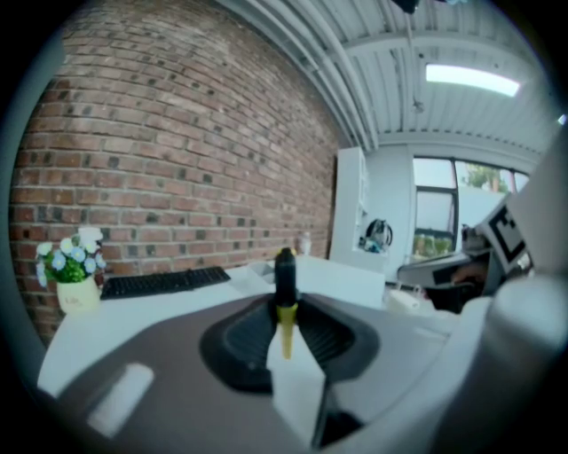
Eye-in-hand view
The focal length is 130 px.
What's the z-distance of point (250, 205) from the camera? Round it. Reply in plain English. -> The depth of point (250, 205) is 67 cm.
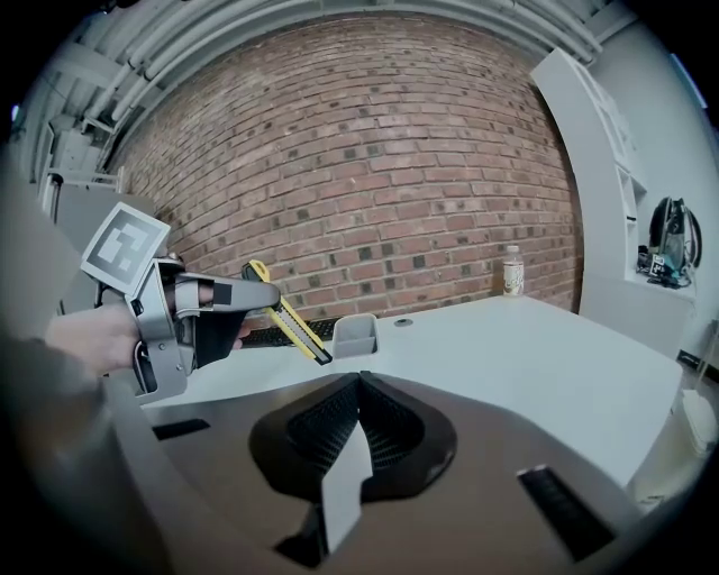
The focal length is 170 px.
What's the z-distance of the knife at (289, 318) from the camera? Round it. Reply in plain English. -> The depth of the knife at (289, 318) is 20 cm.
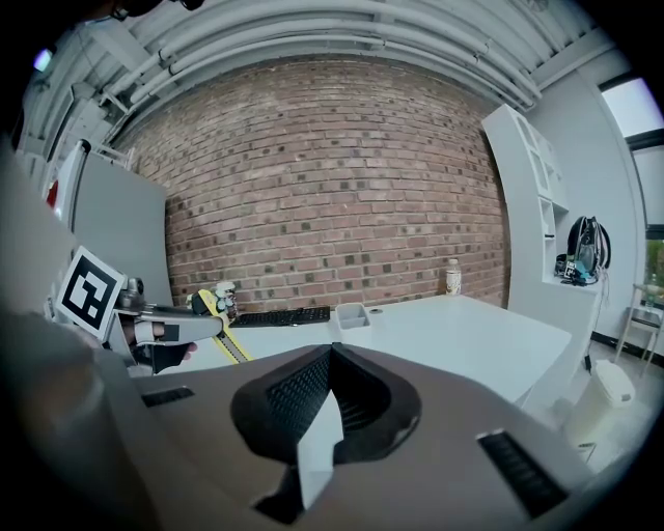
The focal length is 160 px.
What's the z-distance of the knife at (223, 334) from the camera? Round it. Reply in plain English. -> The depth of the knife at (223, 334) is 18 cm.
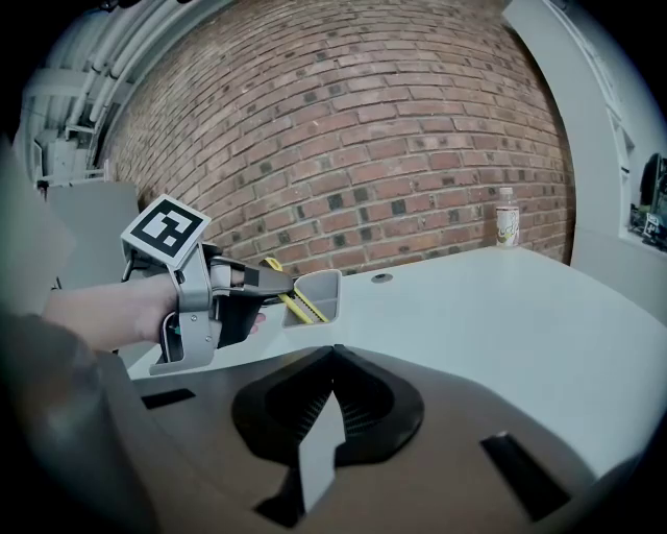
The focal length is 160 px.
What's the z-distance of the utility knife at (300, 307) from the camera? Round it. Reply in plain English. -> The depth of the utility knife at (300, 307) is 22 cm.
